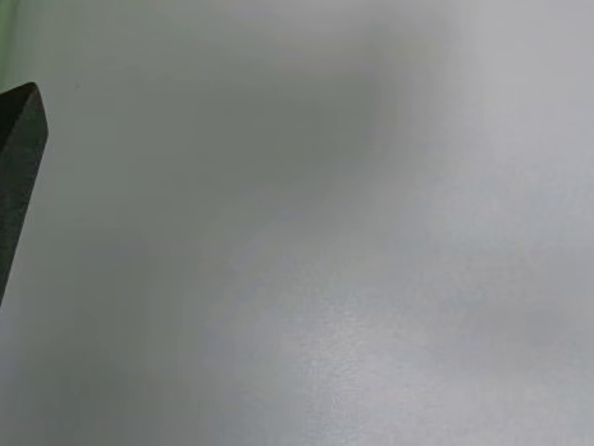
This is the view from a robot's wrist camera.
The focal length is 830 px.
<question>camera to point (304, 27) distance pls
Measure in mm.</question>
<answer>235 mm</answer>
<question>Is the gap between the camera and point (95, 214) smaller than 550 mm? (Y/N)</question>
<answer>Y</answer>
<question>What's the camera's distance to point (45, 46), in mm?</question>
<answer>231 mm</answer>
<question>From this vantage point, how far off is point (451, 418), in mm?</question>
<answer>238 mm</answer>
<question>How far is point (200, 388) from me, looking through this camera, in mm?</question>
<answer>235 mm</answer>
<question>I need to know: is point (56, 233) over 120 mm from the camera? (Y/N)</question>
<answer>Y</answer>
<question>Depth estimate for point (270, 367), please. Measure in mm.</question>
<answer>235 mm</answer>
